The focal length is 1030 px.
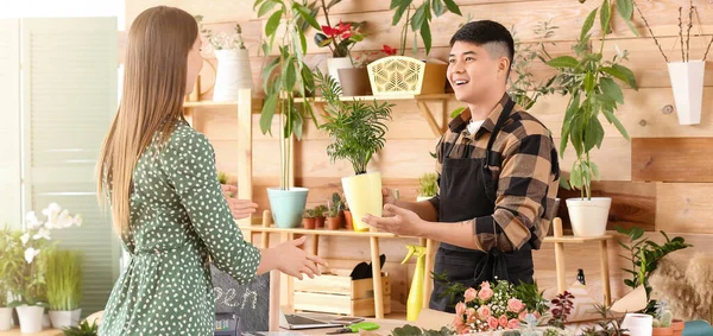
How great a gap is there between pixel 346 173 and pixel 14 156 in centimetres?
177

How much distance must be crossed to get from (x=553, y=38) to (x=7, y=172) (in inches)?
110

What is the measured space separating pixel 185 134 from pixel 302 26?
8.10 feet

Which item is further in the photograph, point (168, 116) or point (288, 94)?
point (288, 94)

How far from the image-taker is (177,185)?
76.0 inches

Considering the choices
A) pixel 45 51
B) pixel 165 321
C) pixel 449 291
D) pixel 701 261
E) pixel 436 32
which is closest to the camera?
pixel 165 321

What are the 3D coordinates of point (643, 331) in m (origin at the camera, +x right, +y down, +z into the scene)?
(0.60, 0.35, 2.16)

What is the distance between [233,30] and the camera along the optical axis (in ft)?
15.5

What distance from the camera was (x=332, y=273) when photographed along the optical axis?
13.8 feet

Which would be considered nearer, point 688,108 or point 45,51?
point 688,108

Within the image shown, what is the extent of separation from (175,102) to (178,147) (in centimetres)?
12

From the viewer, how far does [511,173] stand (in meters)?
2.72

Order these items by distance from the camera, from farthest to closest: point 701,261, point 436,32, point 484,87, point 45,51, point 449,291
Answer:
1. point 45,51
2. point 436,32
3. point 701,261
4. point 484,87
5. point 449,291

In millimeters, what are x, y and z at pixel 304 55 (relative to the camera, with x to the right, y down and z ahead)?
(-210, -458, 4160)

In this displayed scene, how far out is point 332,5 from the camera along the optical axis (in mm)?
4336

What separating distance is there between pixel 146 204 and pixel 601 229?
226 centimetres

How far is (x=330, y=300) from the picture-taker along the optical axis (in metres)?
4.12

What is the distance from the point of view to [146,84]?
2006 mm

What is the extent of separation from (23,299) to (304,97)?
5.94 ft

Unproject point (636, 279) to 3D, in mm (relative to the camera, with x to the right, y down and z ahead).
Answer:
(1005, 401, 3680)

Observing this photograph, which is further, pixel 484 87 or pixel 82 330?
pixel 82 330

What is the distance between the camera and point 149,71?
79.0 inches

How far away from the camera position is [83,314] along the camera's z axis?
5086 mm
